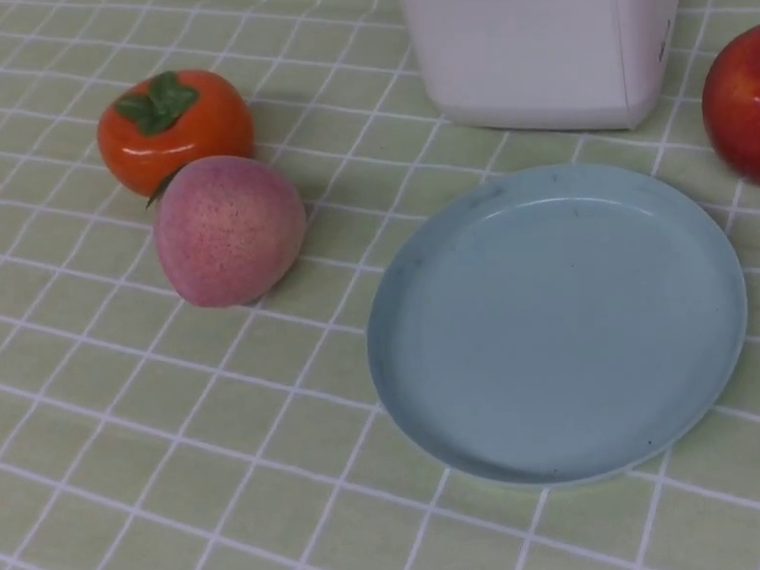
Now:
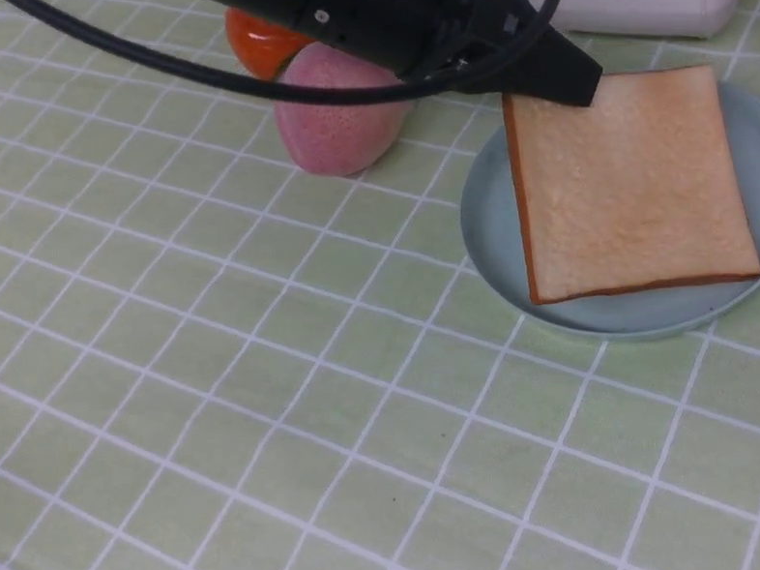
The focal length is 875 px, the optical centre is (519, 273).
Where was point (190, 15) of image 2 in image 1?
[62, 122]
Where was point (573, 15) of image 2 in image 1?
[483, 111]
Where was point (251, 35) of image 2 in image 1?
[127, 150]
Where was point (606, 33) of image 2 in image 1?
[522, 128]
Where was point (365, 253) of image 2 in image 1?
[265, 396]
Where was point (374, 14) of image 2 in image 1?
moved
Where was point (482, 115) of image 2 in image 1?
[392, 224]
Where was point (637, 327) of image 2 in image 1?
[579, 473]
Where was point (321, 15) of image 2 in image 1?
moved
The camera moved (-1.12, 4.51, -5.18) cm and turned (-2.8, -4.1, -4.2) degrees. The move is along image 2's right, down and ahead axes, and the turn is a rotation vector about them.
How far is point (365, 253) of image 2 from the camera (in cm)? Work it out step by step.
In image 1: (265, 396)
Lens distortion: small
Without the rotation = (265, 396) rotated by (2.8, 4.1, 4.2) degrees = (326, 335)
Parallax in y = 335 - 253 = 82 px
Pixels from centre = 335 - 273 = 62 px
Depth = (focal length * move down - pixels from centre * move ahead) / parallax = (875 * 4.51 - 62 * (-5.18)) / 82 = (3946.25 - (-321.16)) / 82 = 4267.41 / 82 = 52.0 cm
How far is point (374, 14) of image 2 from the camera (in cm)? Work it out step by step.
In image 1: it moved, so can't triangulate
Depth ≈ 38.8 cm
